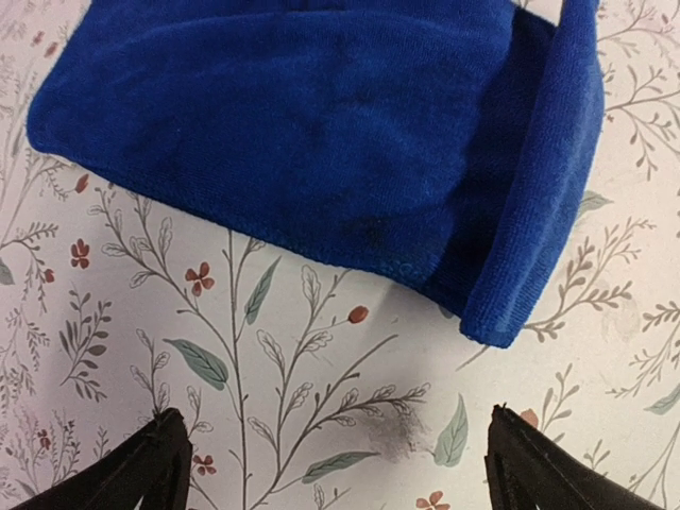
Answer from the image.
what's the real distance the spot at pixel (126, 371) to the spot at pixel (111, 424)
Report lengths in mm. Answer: It comes to 36mm.
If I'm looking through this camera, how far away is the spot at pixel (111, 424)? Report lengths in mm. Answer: 149mm.
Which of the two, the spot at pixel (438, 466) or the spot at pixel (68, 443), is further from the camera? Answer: The spot at pixel (68, 443), it's more distant.
